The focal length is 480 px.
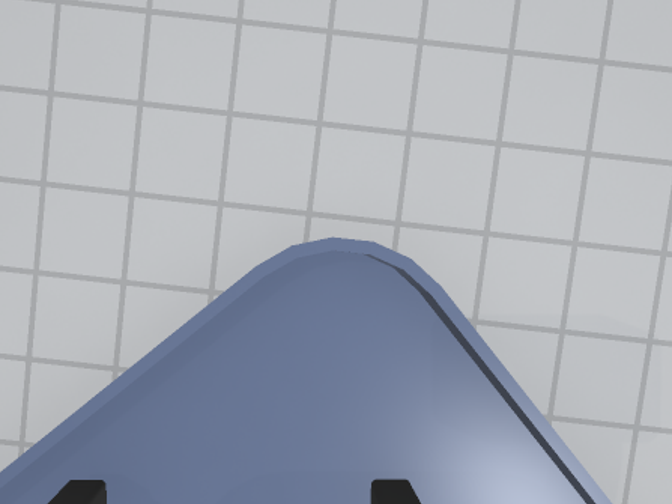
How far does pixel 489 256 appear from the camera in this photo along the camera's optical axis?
0.116 m

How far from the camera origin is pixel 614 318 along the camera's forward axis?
119 millimetres

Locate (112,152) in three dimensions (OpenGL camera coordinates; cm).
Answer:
(-5.2, 2.3, -10.6)

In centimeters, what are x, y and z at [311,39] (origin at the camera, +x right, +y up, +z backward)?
(-0.6, 4.8, -11.1)

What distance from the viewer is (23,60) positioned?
104 mm

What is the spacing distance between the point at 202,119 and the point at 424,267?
0.203ft

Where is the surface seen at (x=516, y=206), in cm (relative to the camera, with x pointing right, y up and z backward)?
(4.1, 1.0, -11.6)

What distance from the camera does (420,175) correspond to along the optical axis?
114 millimetres

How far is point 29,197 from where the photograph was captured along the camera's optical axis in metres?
0.104

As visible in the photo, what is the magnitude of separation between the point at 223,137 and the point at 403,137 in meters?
0.042

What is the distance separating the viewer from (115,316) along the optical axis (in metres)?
0.107

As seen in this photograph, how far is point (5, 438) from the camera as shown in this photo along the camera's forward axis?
104 mm

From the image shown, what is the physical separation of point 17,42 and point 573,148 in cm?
13.0

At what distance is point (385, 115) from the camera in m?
0.113

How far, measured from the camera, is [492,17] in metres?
0.115
